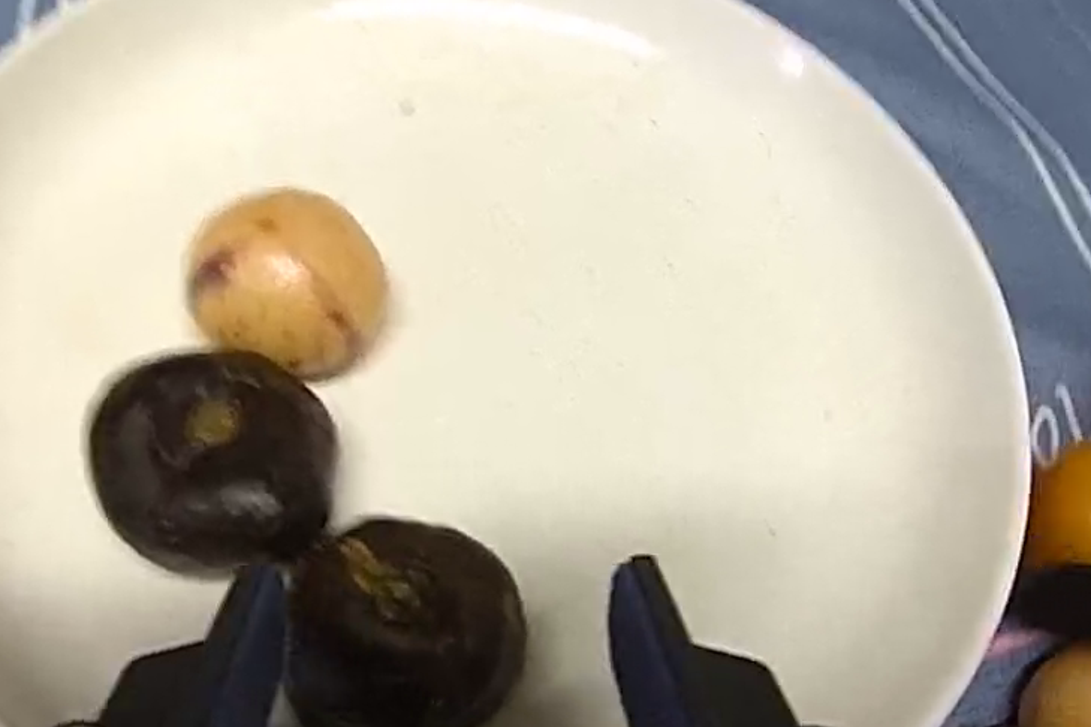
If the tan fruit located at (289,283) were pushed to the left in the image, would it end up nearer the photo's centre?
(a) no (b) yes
(a) no
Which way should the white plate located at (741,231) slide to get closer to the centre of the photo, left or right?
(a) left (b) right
(a) left
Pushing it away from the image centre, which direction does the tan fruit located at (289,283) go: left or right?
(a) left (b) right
(a) left
